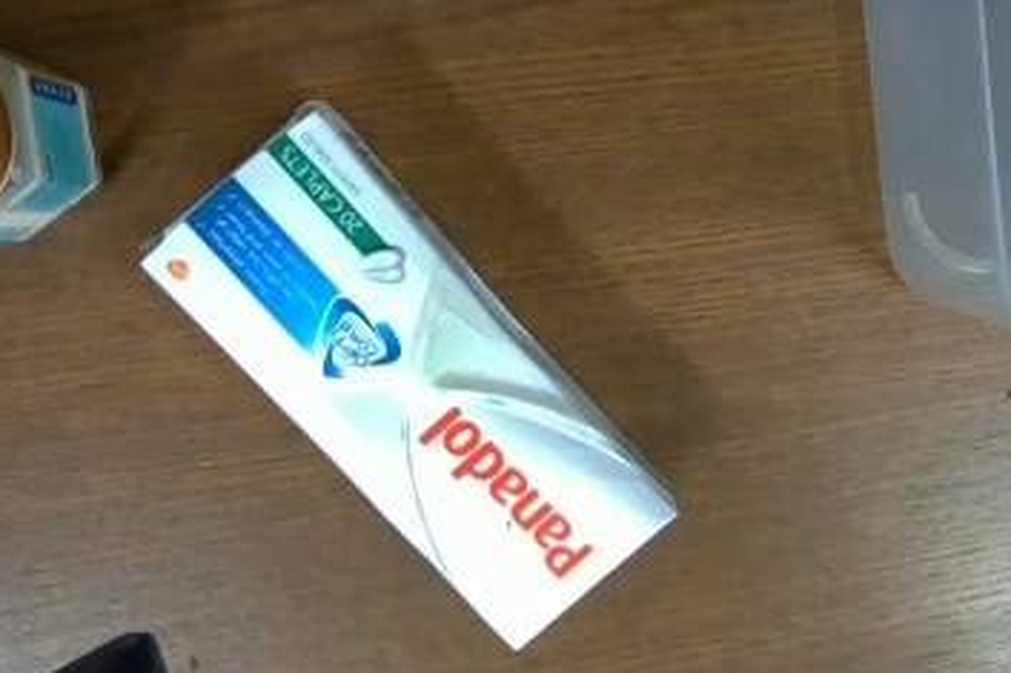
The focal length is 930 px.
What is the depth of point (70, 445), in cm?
22.5
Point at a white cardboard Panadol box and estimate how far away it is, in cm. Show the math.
Location: (322, 279)
Edges: (229, 178), (592, 584)
Apparent size = √((592 − 229)² + (584 − 178)²) = 545 px
True size ≈ 11.9 cm
Distance from the camera = focal length × true size / apparent size = 930 × 11.9 / 545 = 20.3 cm
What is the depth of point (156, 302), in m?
0.223
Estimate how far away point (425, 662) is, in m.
0.242
